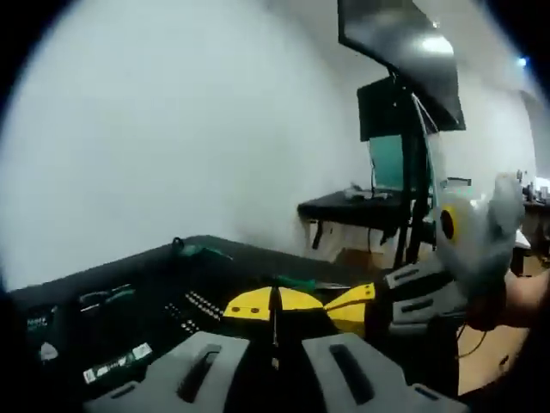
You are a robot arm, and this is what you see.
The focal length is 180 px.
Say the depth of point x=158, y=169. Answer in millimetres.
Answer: 460
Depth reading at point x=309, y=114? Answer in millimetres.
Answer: 1168
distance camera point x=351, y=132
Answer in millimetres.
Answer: 1875
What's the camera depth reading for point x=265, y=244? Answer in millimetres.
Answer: 894
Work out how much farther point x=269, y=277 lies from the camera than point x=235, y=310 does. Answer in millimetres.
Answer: 221
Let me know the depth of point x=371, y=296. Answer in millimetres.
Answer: 129
